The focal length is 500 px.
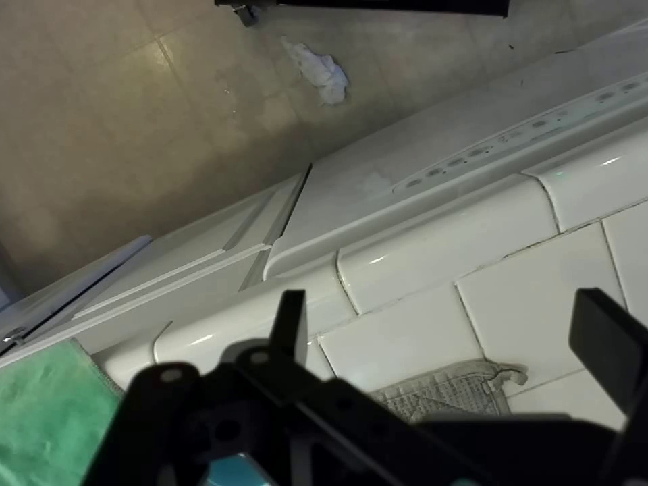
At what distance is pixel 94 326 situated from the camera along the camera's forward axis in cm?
56.6

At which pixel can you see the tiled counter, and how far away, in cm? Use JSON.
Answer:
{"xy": [406, 330], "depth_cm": 36.9}

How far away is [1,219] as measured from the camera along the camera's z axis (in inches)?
53.50

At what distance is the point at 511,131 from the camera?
1.684 ft

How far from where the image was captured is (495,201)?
0.345 metres

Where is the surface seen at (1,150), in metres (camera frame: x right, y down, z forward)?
(-0.820, -0.234, 1.309)

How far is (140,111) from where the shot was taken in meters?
1.262

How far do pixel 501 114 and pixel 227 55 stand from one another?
783 millimetres

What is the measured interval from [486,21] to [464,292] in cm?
99.7

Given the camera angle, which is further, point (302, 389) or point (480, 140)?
point (480, 140)

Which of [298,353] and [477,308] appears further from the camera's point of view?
[477,308]

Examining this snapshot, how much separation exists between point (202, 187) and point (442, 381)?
104.8 centimetres

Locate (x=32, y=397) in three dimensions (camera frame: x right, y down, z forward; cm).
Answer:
(-22.7, 12.1, 39.9)

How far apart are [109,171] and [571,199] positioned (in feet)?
4.010

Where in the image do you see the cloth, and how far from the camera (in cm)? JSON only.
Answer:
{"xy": [15, 419], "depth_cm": 39.9}

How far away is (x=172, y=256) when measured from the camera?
0.854m

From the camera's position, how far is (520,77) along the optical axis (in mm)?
962

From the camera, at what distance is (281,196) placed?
35.91 inches
